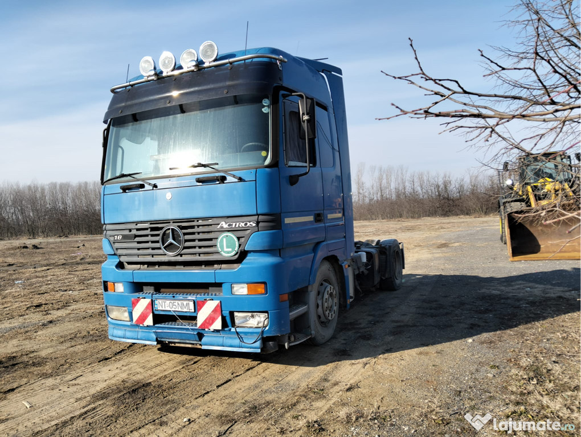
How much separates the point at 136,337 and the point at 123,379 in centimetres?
46

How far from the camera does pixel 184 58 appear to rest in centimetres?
478

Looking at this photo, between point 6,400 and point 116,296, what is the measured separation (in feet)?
4.43

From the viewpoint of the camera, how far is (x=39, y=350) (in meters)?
5.35

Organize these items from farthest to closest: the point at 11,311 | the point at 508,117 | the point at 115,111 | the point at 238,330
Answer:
the point at 11,311, the point at 115,111, the point at 238,330, the point at 508,117

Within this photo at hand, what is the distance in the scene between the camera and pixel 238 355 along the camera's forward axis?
197 inches

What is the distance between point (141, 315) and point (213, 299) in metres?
0.93

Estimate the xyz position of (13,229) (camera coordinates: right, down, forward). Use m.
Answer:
(-25.95, 1.04, 40.06)

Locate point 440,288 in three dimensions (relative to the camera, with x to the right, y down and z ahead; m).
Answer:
(3.03, 1.41, 8.65)

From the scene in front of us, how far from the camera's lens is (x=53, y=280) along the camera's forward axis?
36.1 feet

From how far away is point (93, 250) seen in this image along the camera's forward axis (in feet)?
66.0

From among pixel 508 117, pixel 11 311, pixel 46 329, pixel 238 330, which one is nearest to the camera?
pixel 508 117

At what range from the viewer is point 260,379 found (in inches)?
167

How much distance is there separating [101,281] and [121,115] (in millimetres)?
7178

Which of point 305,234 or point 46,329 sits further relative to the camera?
point 46,329

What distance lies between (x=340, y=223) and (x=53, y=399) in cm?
376

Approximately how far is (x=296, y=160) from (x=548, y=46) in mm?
2544

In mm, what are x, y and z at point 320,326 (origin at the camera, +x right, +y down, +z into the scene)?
(361, 1280, 5074)

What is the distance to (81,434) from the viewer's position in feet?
10.7

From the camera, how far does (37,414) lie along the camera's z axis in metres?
3.61

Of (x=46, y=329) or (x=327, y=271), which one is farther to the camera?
(x=46, y=329)

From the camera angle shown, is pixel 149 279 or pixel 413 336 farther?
pixel 413 336

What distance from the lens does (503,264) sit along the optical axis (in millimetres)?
11281
